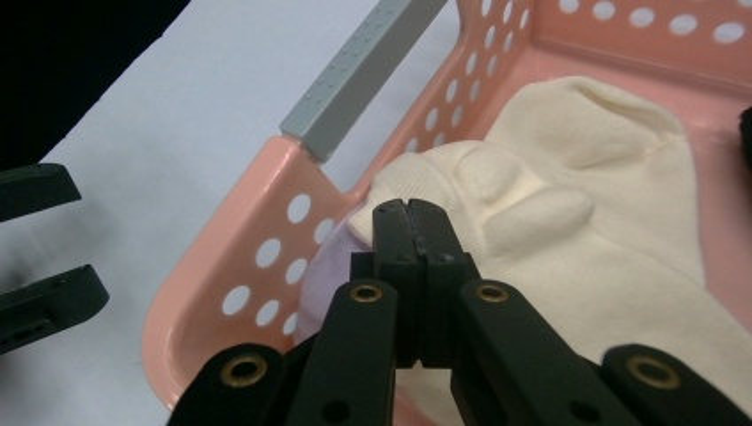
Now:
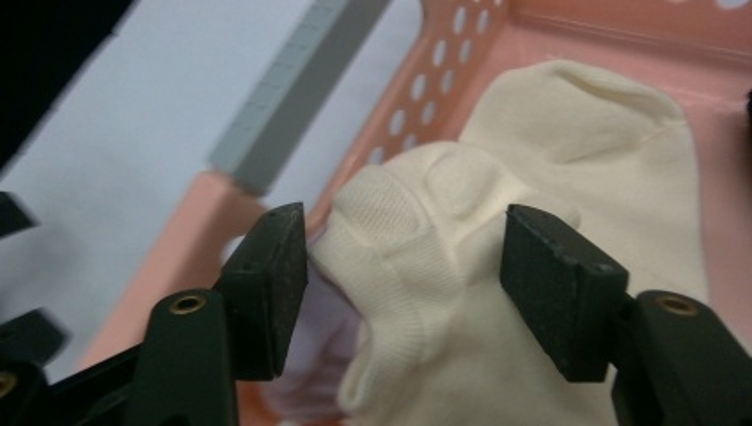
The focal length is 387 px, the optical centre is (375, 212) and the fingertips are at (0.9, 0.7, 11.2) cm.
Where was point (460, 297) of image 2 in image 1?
[487, 265]
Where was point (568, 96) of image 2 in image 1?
[583, 108]
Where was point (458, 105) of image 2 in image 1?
[482, 113]
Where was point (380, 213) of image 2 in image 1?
[415, 192]
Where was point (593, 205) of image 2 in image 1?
[604, 202]
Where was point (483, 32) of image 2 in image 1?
[508, 51]
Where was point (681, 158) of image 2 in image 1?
[682, 169]
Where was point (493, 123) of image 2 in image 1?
[516, 128]
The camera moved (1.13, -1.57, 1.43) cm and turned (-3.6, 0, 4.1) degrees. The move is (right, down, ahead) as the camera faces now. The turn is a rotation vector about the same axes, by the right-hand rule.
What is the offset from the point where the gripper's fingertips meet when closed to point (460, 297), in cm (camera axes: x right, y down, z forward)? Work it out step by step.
Same point in image 1: (487, 265)
Lens distortion: small
Corrected for the turn = (487, 265) rotated by (3.6, 0, -4.1) degrees = (489, 232)
Disparity in y = 232 - 297 = -65 px
Pixels from centre = 232 - 212 = 20 px
Depth = (focal length * move down - pixels from centre * move ahead) / disparity = (387 * (-1.57) - 20 * 1.43) / (-65) = (-607.59 - 28.6) / (-65) = -636.19 / (-65) = 9.8 cm
Right of the camera = (x - centre x) * depth / focal length = (460 - 375) * 9.8 / 387 = 2.2 cm
Down from the camera = (y - centre y) * depth / focal length = (297 - 212) * 9.8 / 387 = 2.2 cm
From the fingertips = (right, down, depth) - fingertips = (2.2, 2.2, 9.8) - (0.9, 0.7, 11.2) = (1.3, 1.5, -1.4) cm
Between the fingers? yes
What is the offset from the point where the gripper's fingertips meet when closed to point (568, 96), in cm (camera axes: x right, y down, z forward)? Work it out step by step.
Same point in image 1: (583, 108)
Lens distortion: small
Corrected for the turn = (583, 108) rotated by (3.6, 0, -4.1) degrees = (578, 66)
Disparity in y = 66 - 96 = -30 px
Pixels from centre = 66 - 212 = -146 px
Depth = (focal length * move down - pixels from centre * move ahead) / disparity = (387 * (-1.57) - (-146) * 1.43) / (-30) = (-607.59 - (-208.78)) / (-30) = -398.81 / (-30) = 13.3 cm
Right of the camera = (x - centre x) * depth / focal length = (568 - 375) * 13.3 / 387 = 6.6 cm
Down from the camera = (y - centre y) * depth / focal length = (96 - 212) * 13.3 / 387 = -4.0 cm
From the fingertips = (right, down, depth) - fingertips = (6.6, -4.0, 13.3) - (0.9, 0.7, 11.2) = (5.7, -4.7, 2.1) cm
Between the fingers? no
